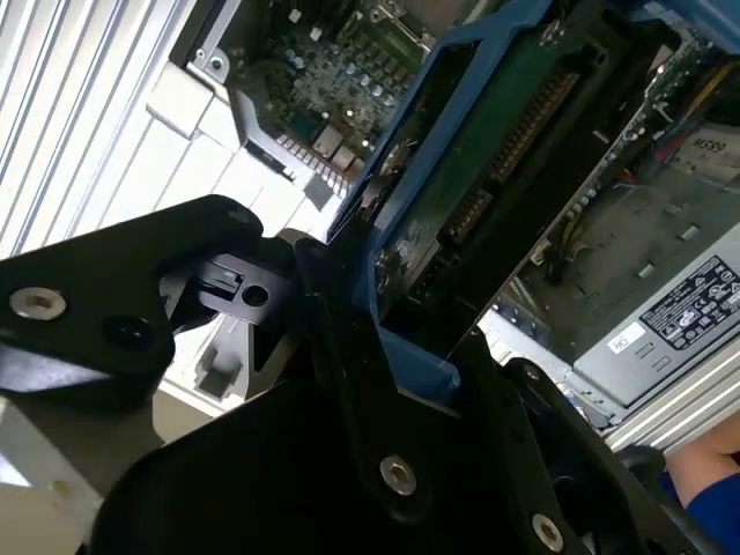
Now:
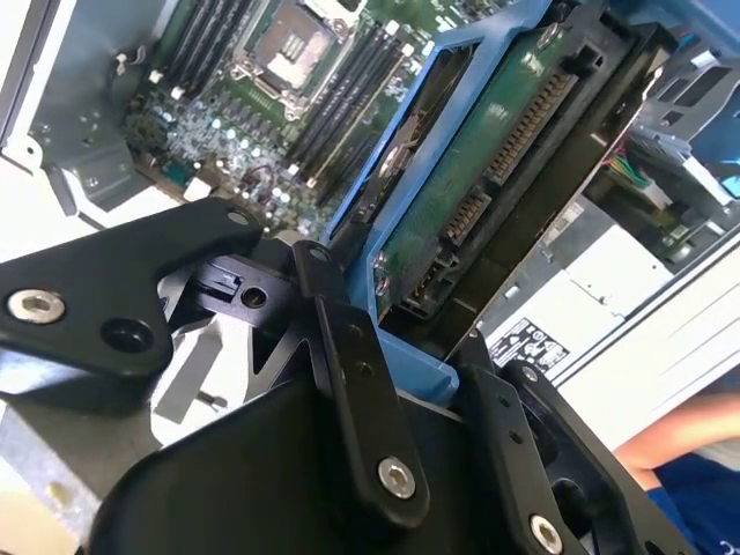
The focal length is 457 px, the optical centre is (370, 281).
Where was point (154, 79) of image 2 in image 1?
[293, 18]
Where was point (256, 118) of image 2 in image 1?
[391, 64]
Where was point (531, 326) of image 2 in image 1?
[720, 265]
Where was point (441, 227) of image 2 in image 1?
moved
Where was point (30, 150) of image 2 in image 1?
[217, 64]
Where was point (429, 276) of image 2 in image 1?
moved
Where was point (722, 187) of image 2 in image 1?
out of view
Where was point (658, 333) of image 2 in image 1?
out of view
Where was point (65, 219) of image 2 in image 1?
[238, 145]
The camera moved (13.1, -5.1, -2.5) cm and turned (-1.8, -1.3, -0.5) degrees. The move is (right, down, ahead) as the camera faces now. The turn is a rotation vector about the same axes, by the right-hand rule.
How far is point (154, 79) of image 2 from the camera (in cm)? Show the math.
In image 1: (293, 18)
Lens distortion: small
With the camera's turn undone = (293, 18) rotated by (1.8, 1.3, 0.5) degrees = (305, -1)
Disparity in x = 305 - 154 = 151 px
Pixels from centre = 305 - 370 = -65 px
Depth = (focal length * move right - pixels from centre * move ahead) / disparity = (457 * 13.1 - (-65) * (-2.5)) / 151 = (5986.7 - 162.5) / 151 = 5824.2 / 151 = 38.6 cm
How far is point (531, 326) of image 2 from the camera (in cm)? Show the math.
In image 1: (720, 265)
Lens distortion: small
With the camera's turn undone = (720, 265) rotated by (1.8, 1.3, 0.5) degrees = (737, 253)
Disparity in x = 737 - 531 = 206 px
Pixels from centre = 737 - 370 = 367 px
Depth = (focal length * move right - pixels from centre * move ahead) / disparity = (457 * 13.1 - 367 * (-2.5)) / 206 = (5986.7 - (-917.5)) / 206 = 6904.2 / 206 = 33.5 cm
